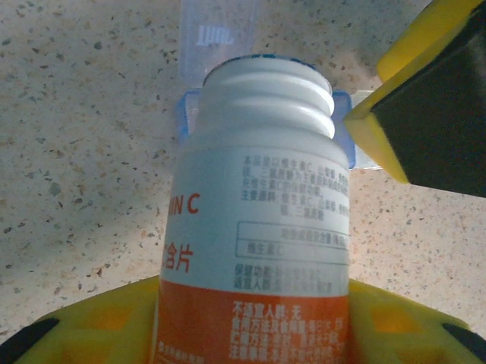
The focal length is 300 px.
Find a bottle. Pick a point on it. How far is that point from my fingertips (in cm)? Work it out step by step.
Where the fingertips would meet: at (246, 290), depth ≈ 9.3 cm
Bottle: at (258, 204), depth ≈ 5.6 cm
Forward = object depth - fingertip depth = 5.6 - 9.3 = -3.7 cm
Right of the fingertips ≈ 0.2 cm
Down from the fingertips ≈ -3.0 cm
Distance = sqrt(forward^2 + right^2 + down^2) = sqrt((-3.7)^2 + 0.2^2 + (-3.0)^2) = 4.8 cm
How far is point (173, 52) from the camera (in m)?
0.14
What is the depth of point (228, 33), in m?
0.11
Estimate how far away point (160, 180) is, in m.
0.14
